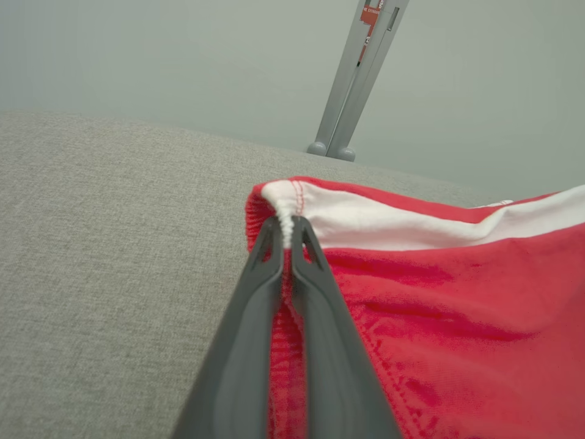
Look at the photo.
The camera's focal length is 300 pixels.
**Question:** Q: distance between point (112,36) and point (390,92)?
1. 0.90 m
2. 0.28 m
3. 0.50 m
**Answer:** 3.

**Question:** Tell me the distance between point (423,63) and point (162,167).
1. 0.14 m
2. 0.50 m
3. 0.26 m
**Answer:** 2.

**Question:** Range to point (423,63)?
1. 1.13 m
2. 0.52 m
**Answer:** 2.

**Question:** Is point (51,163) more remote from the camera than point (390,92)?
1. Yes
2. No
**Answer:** 2.

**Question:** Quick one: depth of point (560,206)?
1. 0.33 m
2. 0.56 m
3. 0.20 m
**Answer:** 3.

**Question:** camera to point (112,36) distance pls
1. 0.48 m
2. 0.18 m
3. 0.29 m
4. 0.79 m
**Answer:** 1.

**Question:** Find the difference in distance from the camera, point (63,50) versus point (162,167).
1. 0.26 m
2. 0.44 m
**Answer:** 1.

